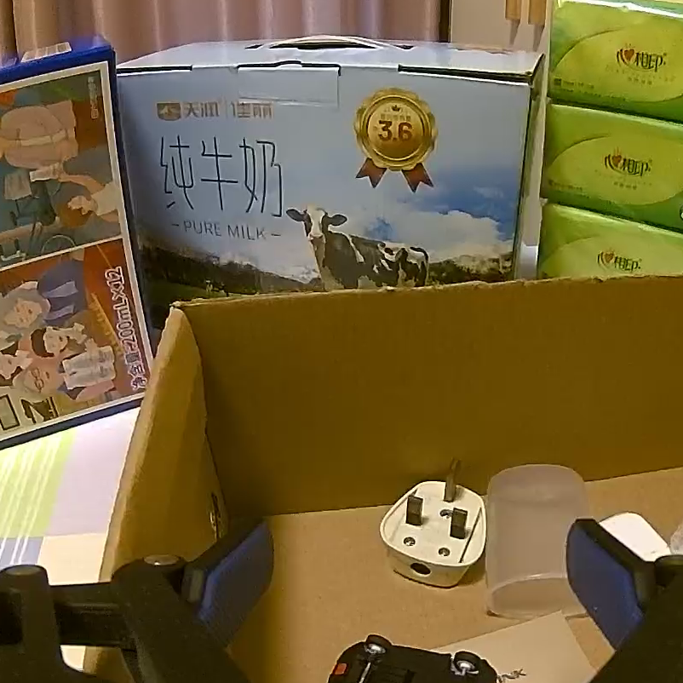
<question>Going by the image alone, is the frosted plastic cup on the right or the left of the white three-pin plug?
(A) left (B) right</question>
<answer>B</answer>
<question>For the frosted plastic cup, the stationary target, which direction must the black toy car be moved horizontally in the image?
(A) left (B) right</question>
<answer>B</answer>
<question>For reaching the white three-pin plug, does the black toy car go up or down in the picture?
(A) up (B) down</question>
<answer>A</answer>
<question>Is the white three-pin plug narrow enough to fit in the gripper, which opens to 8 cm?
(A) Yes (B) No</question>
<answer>A</answer>
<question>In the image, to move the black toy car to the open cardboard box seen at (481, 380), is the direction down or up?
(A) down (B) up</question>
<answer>B</answer>
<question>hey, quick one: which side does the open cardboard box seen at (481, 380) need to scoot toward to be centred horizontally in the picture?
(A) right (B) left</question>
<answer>B</answer>
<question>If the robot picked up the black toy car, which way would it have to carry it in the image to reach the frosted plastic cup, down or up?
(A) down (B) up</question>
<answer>B</answer>
